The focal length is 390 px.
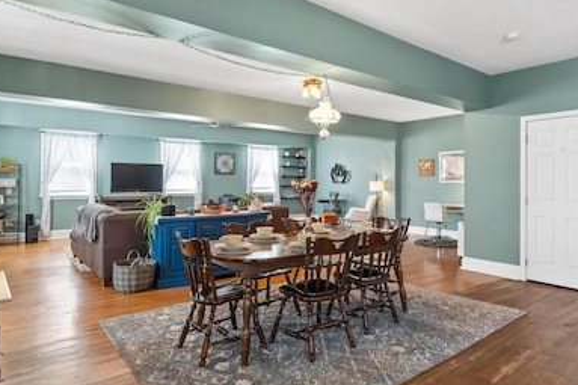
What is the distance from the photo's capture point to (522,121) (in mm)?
4775

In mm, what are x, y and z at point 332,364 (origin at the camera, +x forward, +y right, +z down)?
(2735, 324, 1197)

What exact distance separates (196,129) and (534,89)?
7.60 m

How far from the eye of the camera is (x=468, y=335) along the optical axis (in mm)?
3108

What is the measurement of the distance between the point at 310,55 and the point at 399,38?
1271mm

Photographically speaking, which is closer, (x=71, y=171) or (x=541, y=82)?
(x=541, y=82)

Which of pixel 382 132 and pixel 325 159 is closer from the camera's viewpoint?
pixel 382 132

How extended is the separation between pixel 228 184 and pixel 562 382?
9582mm

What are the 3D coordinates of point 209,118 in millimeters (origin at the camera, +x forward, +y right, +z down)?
(6479, -1211, -1177)

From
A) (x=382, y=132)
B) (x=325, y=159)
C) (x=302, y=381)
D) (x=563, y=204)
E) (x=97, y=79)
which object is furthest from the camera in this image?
(x=325, y=159)

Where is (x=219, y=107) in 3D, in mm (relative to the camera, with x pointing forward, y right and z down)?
(6544, -1059, -1363)

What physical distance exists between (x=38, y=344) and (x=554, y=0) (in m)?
4.97

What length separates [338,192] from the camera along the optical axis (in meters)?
11.3

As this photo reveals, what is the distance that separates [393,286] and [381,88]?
2.35 m

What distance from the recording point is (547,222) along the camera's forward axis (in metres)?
4.56

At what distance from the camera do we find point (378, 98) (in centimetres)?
675

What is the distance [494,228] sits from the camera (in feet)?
16.8

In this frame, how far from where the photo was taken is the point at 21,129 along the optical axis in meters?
9.04

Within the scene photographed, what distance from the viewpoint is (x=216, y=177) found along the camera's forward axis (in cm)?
1104

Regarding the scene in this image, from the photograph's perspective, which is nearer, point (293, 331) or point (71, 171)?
point (293, 331)

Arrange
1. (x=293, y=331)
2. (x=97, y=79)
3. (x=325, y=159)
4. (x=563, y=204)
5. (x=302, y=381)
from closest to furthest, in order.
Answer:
(x=302, y=381) < (x=293, y=331) < (x=563, y=204) < (x=97, y=79) < (x=325, y=159)

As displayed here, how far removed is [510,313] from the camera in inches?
142

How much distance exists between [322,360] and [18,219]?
8525 millimetres
